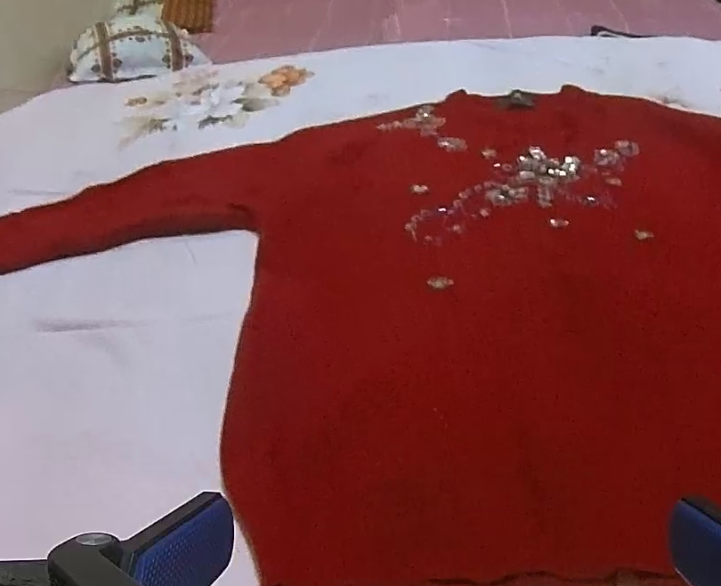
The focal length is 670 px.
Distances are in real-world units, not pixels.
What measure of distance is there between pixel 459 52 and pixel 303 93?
206mm

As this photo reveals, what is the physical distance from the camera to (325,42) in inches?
69.05

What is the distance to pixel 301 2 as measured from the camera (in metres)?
2.132

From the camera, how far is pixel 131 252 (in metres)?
0.569

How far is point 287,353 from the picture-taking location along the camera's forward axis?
0.427 metres

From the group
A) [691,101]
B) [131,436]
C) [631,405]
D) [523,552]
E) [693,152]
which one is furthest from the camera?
[691,101]

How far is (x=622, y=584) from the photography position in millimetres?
275

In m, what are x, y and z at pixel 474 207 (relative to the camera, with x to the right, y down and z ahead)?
(0.091, -0.070, 0.530)

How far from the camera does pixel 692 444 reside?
0.327 meters

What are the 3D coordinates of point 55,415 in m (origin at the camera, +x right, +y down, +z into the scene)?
(-0.216, 0.081, 0.427)

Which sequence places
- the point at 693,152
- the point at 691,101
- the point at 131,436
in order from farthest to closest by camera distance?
the point at 691,101
the point at 693,152
the point at 131,436

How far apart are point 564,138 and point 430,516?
1.352 feet

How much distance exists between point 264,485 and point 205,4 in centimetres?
213.4

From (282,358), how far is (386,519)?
0.137 meters

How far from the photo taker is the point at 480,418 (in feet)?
1.203

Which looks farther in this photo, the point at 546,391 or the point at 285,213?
the point at 285,213

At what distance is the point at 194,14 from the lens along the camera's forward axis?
2052 millimetres

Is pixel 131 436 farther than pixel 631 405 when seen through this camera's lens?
Yes

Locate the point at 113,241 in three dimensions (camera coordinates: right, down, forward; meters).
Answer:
(-0.228, -0.049, 0.581)

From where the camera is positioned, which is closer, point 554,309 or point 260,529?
point 260,529

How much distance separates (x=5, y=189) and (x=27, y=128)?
0.171 metres

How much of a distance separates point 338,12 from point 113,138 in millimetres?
1387

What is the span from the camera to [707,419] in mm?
338
